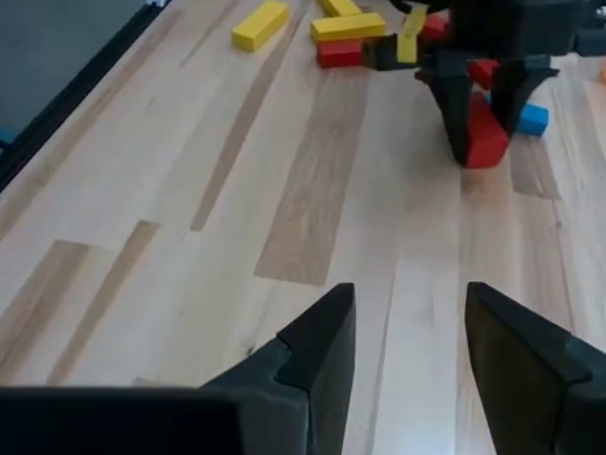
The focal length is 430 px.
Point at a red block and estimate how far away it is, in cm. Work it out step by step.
Pixel: (488, 137)
Endpoints: (486, 167), (489, 105)
Span in the image = √((489 − 486)² + (167 − 105)²) = 62 px
Real span ≈ 5.3 cm
Depth = focal length × real span ÷ span in the image = 430 × 5.3 ÷ 62 = 36.8 cm
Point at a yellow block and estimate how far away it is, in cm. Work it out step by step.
Pixel: (359, 25)
Endpoints: (310, 31), (383, 23)
Span in the image = √((383 − 310)² + (31 − 23)²) = 73 px
Real span ≈ 7.8 cm
Depth = focal length × real span ÷ span in the image = 430 × 7.8 ÷ 73 = 45.9 cm
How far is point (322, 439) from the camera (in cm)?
7.0
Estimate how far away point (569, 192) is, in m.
0.35
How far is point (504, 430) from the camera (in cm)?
8.1
